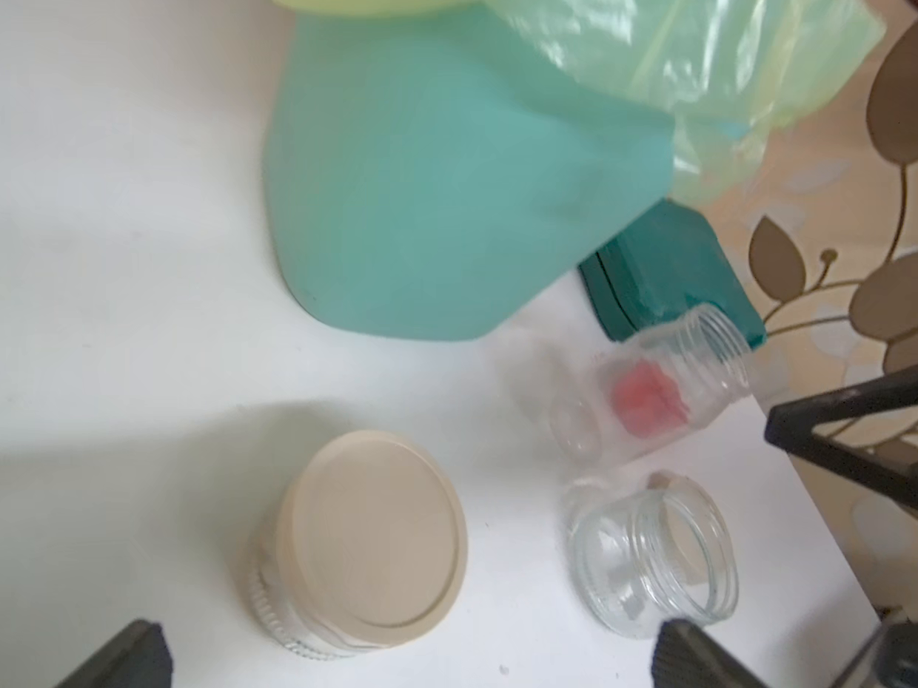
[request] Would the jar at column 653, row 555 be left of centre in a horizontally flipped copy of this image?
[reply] Yes.
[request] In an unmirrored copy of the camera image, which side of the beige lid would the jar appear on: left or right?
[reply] Right.
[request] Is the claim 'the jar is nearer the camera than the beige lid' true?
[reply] No.
